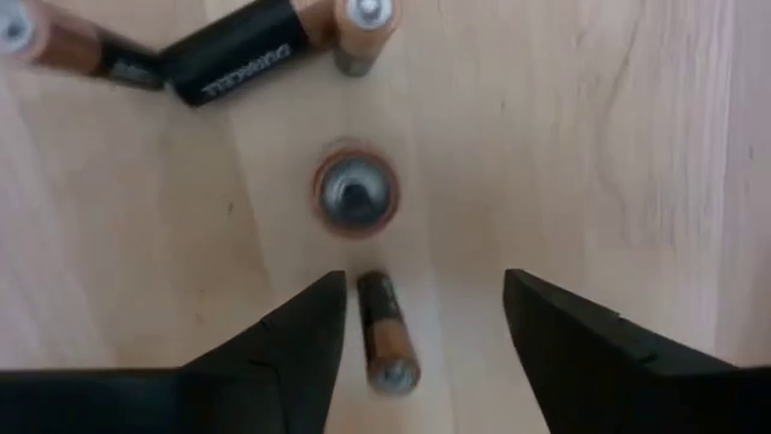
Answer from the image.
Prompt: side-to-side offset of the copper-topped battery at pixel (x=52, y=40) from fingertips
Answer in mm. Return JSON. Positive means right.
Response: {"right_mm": -56}

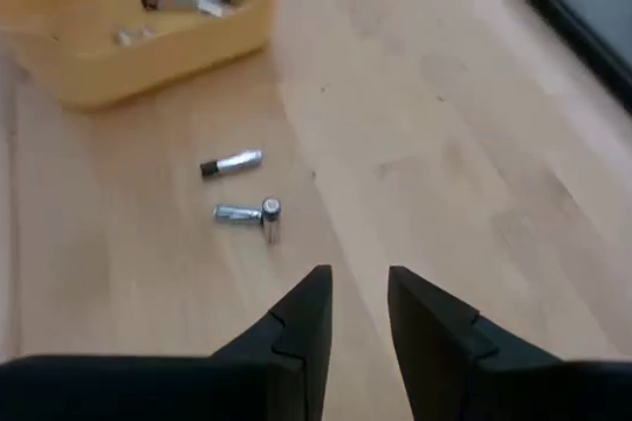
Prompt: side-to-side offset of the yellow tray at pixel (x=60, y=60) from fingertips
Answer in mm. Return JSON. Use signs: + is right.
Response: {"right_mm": -172}

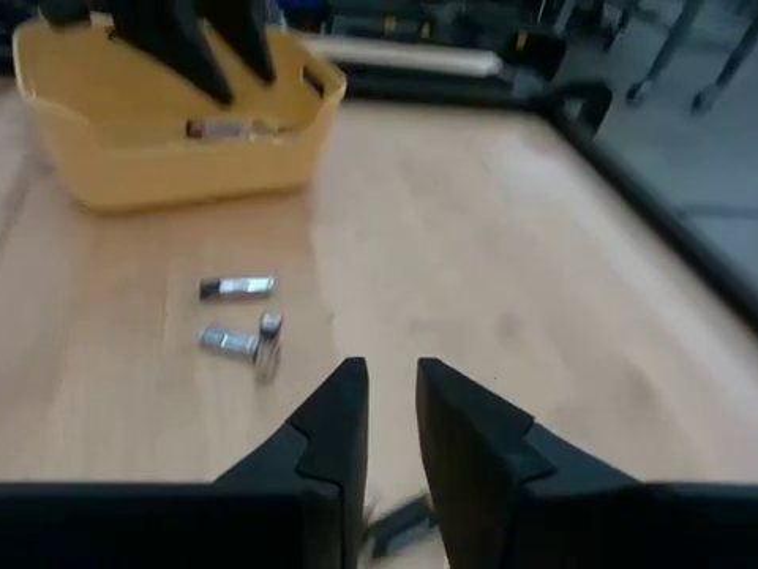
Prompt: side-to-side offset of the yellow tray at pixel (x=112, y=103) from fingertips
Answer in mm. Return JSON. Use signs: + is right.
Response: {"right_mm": -191}

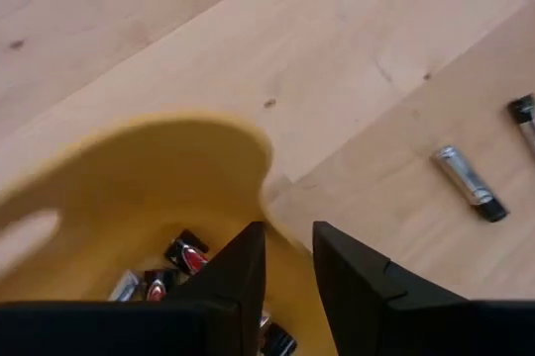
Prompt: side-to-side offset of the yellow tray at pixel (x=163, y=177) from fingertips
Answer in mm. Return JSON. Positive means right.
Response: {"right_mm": -50}

